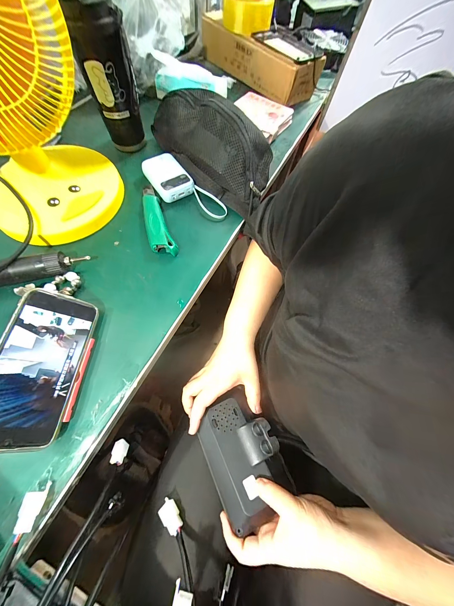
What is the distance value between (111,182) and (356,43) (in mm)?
585

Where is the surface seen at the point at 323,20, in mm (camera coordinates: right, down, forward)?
(275, -808, 634)

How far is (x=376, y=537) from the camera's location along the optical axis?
24.7 centimetres

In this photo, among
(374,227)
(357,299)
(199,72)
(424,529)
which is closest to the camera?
(374,227)

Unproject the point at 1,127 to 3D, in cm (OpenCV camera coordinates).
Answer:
(-24.4, -18.9, 23.9)

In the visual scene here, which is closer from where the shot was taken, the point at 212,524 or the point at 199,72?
the point at 212,524

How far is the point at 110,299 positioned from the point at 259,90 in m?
0.64

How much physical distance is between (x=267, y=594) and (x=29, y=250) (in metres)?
0.58

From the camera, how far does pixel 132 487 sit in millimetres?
712

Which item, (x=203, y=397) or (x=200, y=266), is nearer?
(x=203, y=397)

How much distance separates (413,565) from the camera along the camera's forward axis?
22.9 centimetres

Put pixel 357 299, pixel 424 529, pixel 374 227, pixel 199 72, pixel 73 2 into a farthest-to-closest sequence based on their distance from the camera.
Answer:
1. pixel 199 72
2. pixel 73 2
3. pixel 424 529
4. pixel 357 299
5. pixel 374 227

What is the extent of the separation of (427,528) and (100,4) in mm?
696

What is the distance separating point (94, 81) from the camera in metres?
0.35

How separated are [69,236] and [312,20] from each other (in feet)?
2.97

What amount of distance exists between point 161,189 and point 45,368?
0.33m

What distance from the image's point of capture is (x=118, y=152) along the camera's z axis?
457 millimetres

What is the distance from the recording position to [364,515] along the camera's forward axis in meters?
0.27

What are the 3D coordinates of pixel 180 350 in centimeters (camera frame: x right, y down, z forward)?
(-22.1, 22.5, 104.5)

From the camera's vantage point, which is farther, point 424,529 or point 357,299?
point 424,529

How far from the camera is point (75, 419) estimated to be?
0.27 meters

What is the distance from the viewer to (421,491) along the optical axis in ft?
0.64

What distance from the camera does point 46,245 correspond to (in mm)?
356
